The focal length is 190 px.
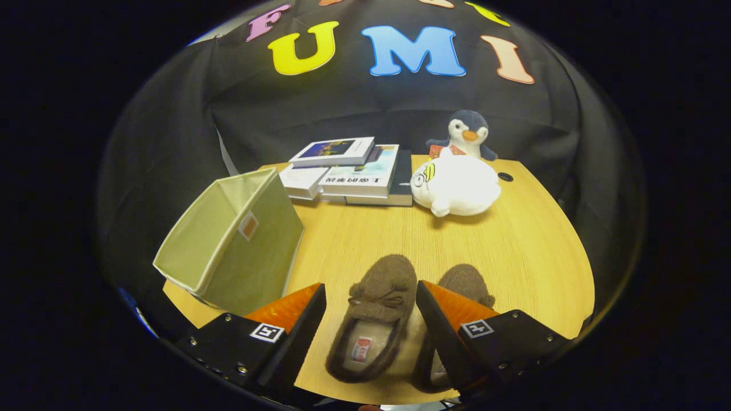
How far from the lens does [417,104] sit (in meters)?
0.576

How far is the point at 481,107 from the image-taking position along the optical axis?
50.4 cm

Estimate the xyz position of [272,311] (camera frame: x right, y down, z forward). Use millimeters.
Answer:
(-60, 69, 87)

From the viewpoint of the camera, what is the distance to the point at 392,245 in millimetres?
343

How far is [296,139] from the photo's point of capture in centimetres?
74.3

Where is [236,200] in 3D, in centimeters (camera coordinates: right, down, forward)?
(-30.5, -3.2, 34.6)

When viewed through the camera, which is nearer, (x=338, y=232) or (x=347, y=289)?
(x=347, y=289)

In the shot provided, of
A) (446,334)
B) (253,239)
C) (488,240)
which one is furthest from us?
(488,240)

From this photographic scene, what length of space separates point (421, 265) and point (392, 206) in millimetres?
190

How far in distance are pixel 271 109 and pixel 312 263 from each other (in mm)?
788

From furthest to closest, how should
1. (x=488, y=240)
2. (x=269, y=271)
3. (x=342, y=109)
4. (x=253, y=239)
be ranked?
(x=342, y=109) > (x=488, y=240) > (x=269, y=271) > (x=253, y=239)

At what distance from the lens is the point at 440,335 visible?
0.080 metres

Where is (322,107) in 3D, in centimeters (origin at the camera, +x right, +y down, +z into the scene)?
(-20.0, -49.5, 63.2)

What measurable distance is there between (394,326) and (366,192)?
1.013 feet

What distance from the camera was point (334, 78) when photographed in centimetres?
53.9

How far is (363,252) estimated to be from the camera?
0.339 metres

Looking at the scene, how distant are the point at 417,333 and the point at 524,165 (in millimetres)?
837

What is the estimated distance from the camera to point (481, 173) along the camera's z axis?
32.2cm

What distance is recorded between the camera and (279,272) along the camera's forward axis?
0.953 ft

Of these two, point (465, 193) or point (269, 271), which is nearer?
point (269, 271)

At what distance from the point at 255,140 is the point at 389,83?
69.7 cm

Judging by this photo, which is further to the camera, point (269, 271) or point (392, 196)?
point (392, 196)

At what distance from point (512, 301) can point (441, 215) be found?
22.7 centimetres
